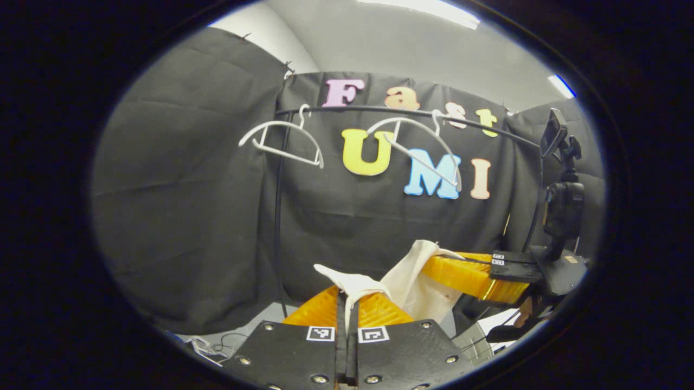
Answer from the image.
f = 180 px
distance from camera to the spot at (325, 221), in centimeters? Digits only.

56.7

distance from camera to the spot at (287, 247), in centimeters? Digits only.

61.0

distance from camera to the spot at (435, 190), in centimeters? Digits only.

49.4

distance from camera to the spot at (373, 268), in centimeters? Digits only.

58.6

distance from camera to the spot at (384, 163), in centimeters? Digits only.

49.3

distance from camera to the spot at (439, 186), in centimeters? Digits only.

49.1

